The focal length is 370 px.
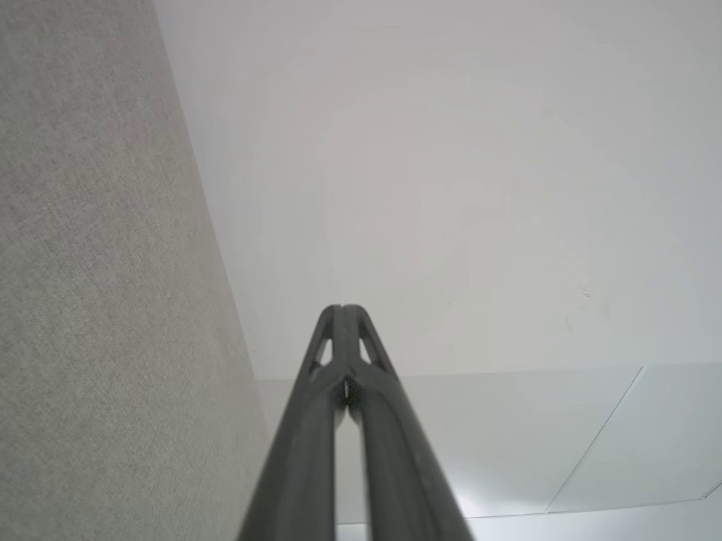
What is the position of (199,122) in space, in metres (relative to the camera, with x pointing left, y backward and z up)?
(0.226, -0.499, 0.209)

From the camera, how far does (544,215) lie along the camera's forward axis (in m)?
0.566

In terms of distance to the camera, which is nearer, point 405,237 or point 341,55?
point 341,55

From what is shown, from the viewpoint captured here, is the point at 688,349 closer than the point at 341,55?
No

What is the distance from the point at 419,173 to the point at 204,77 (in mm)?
320

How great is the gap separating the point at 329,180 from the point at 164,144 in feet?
0.914

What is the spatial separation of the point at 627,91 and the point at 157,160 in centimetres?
54.7

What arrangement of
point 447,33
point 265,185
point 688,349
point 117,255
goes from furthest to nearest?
point 688,349 > point 265,185 > point 447,33 > point 117,255

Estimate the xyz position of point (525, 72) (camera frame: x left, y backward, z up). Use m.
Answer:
(-0.203, -0.453, 0.246)

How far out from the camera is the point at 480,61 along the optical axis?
450 mm

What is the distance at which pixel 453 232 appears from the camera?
59.3 centimetres

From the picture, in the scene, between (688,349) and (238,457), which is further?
(688,349)

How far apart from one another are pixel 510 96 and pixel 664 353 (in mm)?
624

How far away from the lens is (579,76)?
45.3cm

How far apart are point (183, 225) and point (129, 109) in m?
0.106

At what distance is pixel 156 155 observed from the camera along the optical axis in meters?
0.281

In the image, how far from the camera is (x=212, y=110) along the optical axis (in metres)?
0.491

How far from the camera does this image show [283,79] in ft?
1.541

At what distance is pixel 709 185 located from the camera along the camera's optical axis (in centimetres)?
53.6

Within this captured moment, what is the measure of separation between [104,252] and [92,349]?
0.187ft

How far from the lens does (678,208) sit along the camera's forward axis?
556mm

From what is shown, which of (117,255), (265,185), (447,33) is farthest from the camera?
(265,185)

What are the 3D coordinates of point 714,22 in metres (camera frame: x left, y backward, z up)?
(-0.427, -0.425, 0.300)
